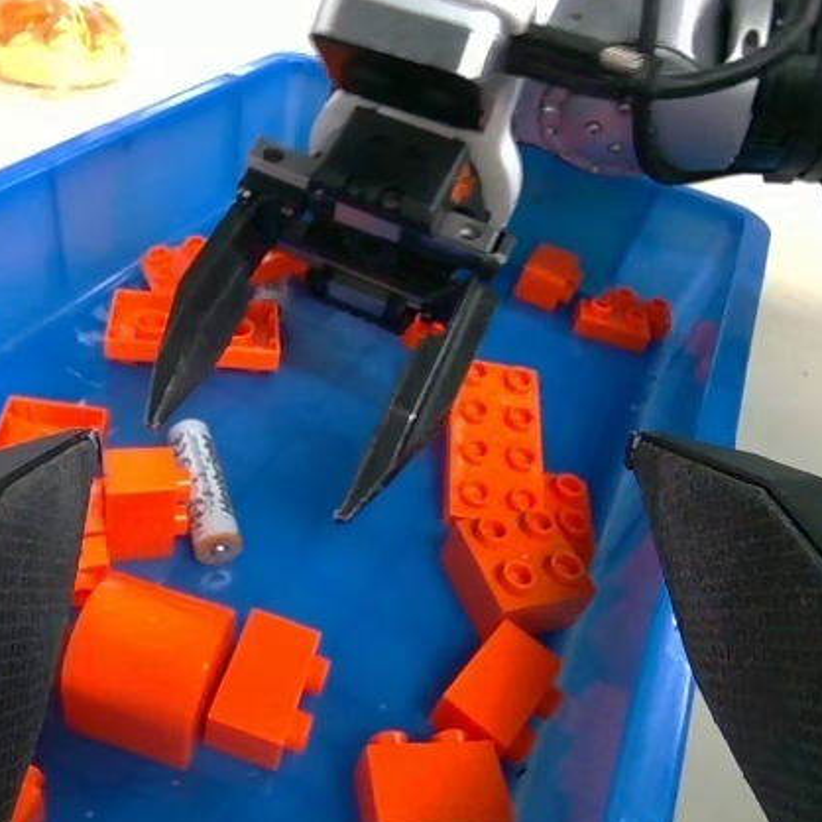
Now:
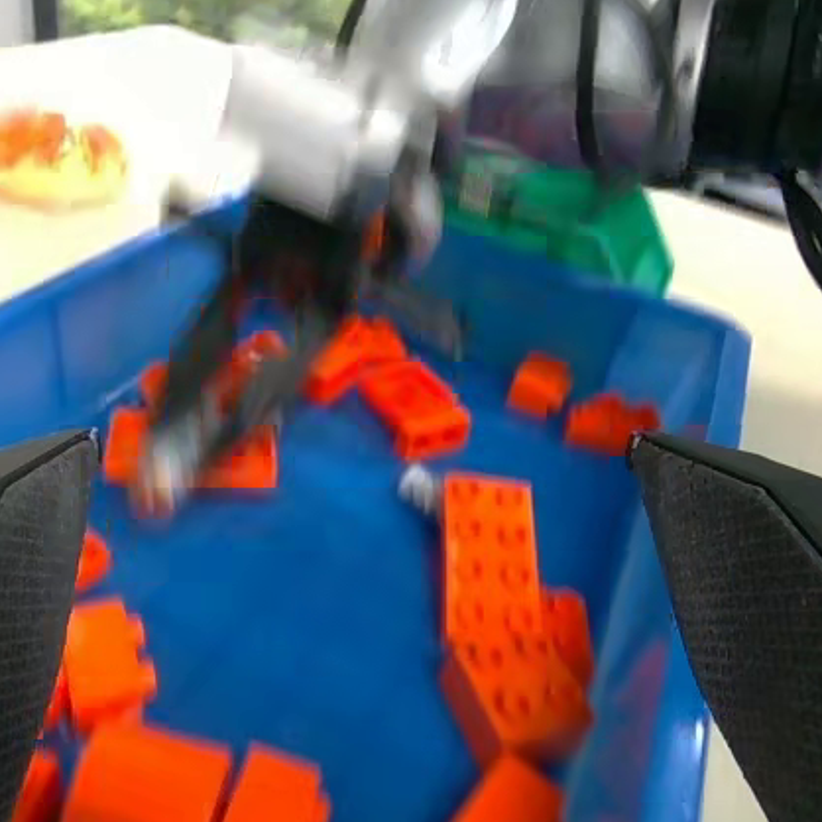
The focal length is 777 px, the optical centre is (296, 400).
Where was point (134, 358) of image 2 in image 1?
[136, 239]
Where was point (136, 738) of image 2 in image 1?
[138, 598]
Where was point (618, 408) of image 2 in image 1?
[629, 302]
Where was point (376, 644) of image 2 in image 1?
[378, 520]
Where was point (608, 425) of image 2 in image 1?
[618, 319]
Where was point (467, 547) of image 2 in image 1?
[471, 429]
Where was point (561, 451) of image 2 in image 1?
[569, 340]
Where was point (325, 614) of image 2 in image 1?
[328, 491]
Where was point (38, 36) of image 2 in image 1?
out of view
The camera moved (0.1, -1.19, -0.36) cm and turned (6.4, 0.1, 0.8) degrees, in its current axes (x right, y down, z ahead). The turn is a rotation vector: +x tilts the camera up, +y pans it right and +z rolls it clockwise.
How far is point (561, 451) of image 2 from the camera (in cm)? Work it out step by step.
Match in image 1: (569, 340)
Lens distortion: small
Corrected for the turn = (569, 340) rotated by (-6.4, -0.1, -0.8) degrees = (567, 423)
Shift in y = 423 - 451 = -28 px
Pixels from centre = 423 - 400 = 23 px
Depth = (focal length * move down - pixels from centre * move ahead) / shift = (777 * (-1.19) - 23 * (-0.36)) / (-28) = (-924.63 - (-8.28)) / (-28) = -916.35 / (-28) = 32.7 cm
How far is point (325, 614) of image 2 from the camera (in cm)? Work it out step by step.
Match in image 1: (328, 491)
Lens distortion: small
Corrected for the turn = (328, 491) rotated by (-6.4, -0.1, -0.8) degrees = (329, 580)
Shift in y = 580 - 614 = -34 px
Pixels from centre = 580 - 400 = 180 px
Depth = (focal length * move down - pixels from centre * move ahead) / shift = (777 * (-1.19) - 180 * (-0.36)) / (-34) = (-924.63 - (-64.8)) / (-34) = -859.83 / (-34) = 25.3 cm
